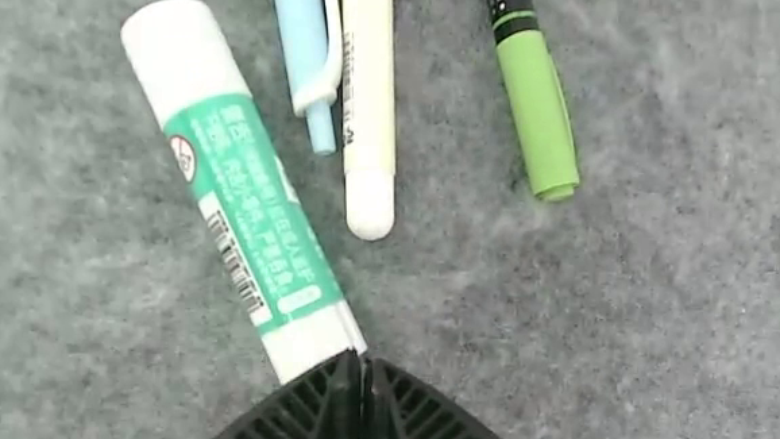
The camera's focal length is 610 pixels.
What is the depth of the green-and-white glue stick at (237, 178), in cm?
12.5
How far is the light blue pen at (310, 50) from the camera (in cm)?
13.7
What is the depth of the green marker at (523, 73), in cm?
13.8
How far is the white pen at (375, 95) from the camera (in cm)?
14.6
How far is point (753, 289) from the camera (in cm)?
16.8
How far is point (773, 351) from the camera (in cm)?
16.8
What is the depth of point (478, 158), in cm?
15.5
